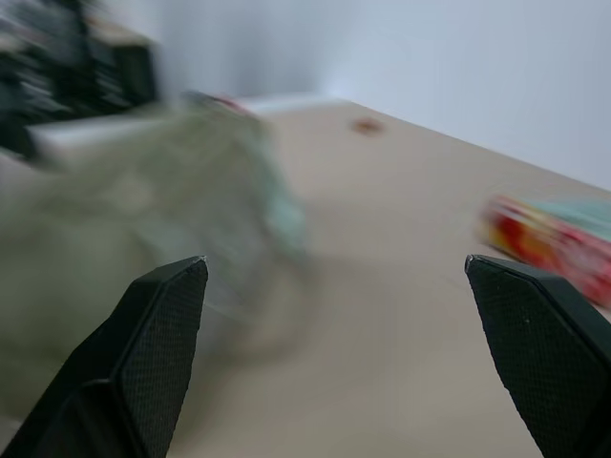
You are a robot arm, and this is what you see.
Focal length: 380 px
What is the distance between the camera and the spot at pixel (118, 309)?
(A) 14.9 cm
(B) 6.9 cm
(B) 6.9 cm
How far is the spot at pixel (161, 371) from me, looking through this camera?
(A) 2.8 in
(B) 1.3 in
(A) 2.8 in
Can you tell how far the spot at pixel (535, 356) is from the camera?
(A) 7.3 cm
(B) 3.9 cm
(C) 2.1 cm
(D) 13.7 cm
(A) 7.3 cm
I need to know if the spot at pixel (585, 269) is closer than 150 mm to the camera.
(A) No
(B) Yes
(A) No
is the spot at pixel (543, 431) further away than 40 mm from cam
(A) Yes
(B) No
(A) Yes
